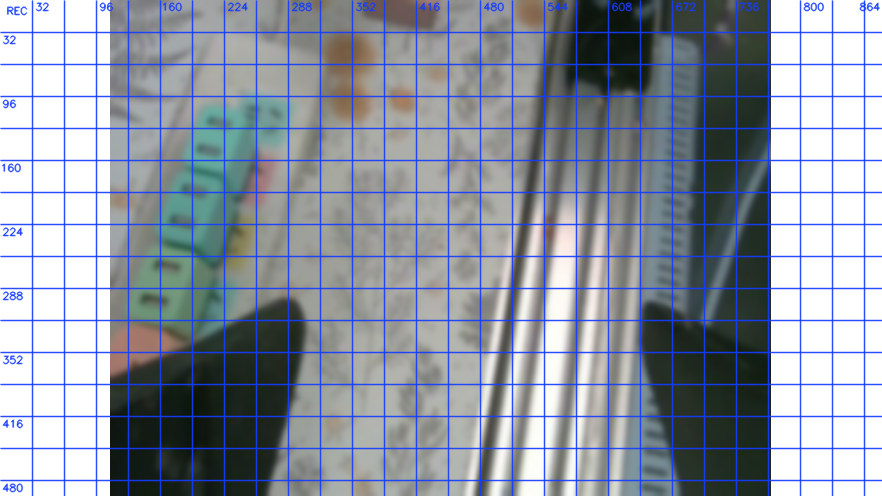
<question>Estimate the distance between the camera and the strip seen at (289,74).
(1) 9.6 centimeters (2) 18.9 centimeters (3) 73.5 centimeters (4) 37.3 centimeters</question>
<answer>4</answer>
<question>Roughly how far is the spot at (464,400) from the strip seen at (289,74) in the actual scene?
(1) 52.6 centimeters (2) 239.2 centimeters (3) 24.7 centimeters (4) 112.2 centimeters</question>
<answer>3</answer>
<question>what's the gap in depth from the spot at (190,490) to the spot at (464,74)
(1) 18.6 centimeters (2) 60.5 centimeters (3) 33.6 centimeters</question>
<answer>3</answer>
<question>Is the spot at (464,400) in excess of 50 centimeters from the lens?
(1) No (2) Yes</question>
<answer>1</answer>
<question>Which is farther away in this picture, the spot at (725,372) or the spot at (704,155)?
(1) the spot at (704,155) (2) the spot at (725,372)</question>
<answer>1</answer>
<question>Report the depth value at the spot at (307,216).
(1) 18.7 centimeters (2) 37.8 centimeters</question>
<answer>2</answer>
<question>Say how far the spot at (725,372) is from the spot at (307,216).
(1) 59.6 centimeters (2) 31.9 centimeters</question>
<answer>2</answer>
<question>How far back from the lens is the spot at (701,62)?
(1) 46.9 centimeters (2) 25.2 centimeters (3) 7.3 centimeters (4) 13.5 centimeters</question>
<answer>1</answer>
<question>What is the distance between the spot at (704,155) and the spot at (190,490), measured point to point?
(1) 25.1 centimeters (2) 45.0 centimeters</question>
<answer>2</answer>
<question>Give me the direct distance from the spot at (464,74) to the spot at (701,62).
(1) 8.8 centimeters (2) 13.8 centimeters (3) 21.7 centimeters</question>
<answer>3</answer>
